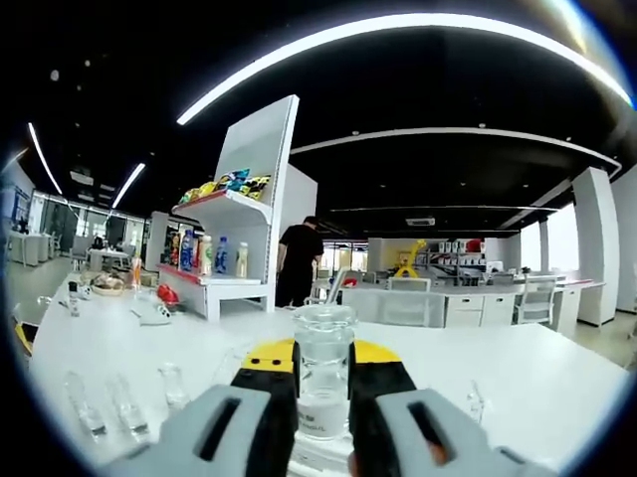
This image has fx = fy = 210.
Which has the larger distance to the camera, point x=407, y=287 or point x=236, y=157? Format: JSON
Answer:
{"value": "point x=407, y=287"}
What's the z-distance of point x=363, y=336 from the camera? Answer in m. A rough figure will do. Format: JSON
Answer:
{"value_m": 0.7}
Looking from the camera, how much further away is point x=292, y=90 than point x=202, y=217? Answer in m. A rough figure will do. Format: JSON
Answer:
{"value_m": 0.9}
Of point x=226, y=185 and point x=153, y=238, which sits deeper in the scene? Format: JSON
Answer:
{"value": "point x=153, y=238"}
